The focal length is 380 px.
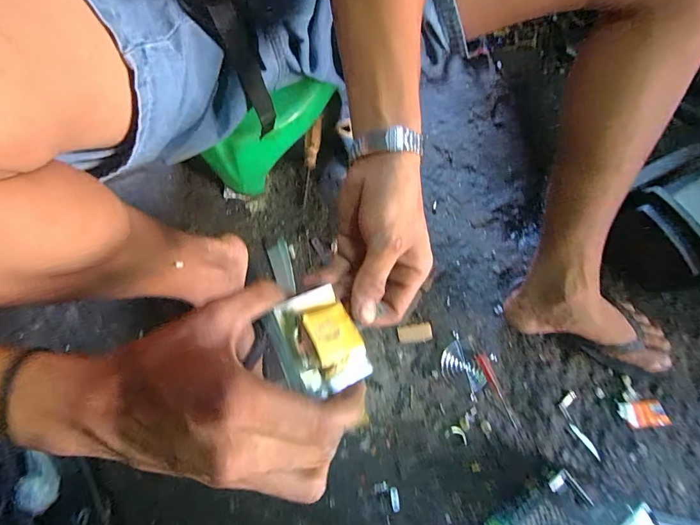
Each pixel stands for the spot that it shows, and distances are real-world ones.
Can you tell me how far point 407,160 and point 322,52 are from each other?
0.225 meters

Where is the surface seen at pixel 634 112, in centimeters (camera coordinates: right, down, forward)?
(29.9, -15.7, 40.4)

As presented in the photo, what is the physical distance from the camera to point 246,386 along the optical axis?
185mm

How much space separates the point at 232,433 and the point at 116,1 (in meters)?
0.308

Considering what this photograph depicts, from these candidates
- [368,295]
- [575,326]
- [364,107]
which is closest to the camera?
[368,295]

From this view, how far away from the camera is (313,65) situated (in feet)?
1.433

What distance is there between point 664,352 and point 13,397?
729mm

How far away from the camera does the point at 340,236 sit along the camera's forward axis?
0.333 m

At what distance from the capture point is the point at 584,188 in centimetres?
46.1

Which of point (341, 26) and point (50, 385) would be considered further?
point (341, 26)

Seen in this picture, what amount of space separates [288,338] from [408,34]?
248 millimetres

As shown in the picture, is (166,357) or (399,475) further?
(399,475)

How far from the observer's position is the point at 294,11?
370 mm

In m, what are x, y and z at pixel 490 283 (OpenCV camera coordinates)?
(0.225, 0.033, 0.618)

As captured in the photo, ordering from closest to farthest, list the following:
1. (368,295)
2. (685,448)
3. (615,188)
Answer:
1. (368,295)
2. (615,188)
3. (685,448)

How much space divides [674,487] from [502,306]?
13.98 inches

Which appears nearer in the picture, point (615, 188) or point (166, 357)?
point (166, 357)

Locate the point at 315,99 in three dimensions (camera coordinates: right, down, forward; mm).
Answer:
(-49, -229, 535)

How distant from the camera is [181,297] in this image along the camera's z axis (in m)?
0.431

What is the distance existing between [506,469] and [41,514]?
64.4 cm

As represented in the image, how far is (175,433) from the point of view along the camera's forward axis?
184 millimetres

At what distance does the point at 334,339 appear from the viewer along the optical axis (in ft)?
0.812

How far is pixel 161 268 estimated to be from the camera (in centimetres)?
36.0
